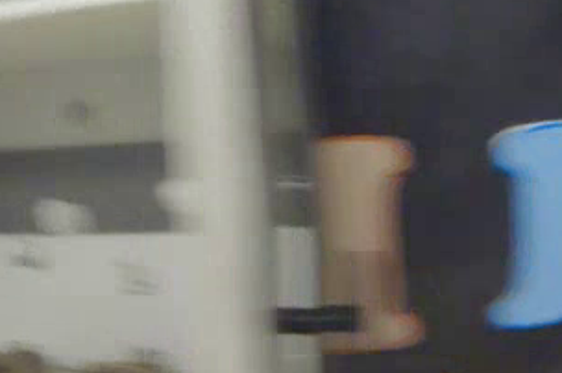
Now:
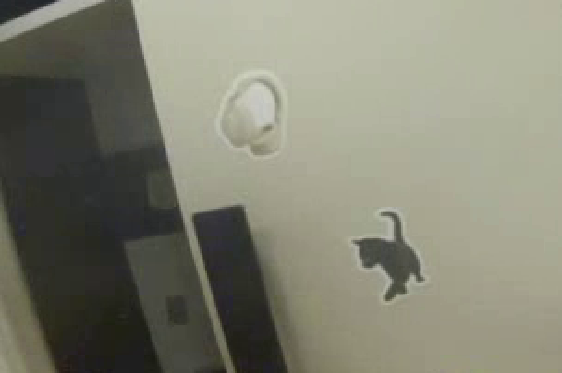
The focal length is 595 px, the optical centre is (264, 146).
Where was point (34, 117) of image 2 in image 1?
out of view
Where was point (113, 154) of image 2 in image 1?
out of view
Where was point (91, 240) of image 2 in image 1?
out of view
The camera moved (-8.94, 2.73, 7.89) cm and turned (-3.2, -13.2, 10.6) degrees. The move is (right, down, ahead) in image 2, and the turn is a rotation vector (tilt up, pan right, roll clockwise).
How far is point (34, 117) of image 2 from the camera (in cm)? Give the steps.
In image 1: out of view, so can't triangulate
Depth by eye ≈ 61.2 cm
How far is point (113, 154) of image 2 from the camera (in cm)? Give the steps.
In image 1: out of view, so can't triangulate
Depth by eye ≈ 73.1 cm
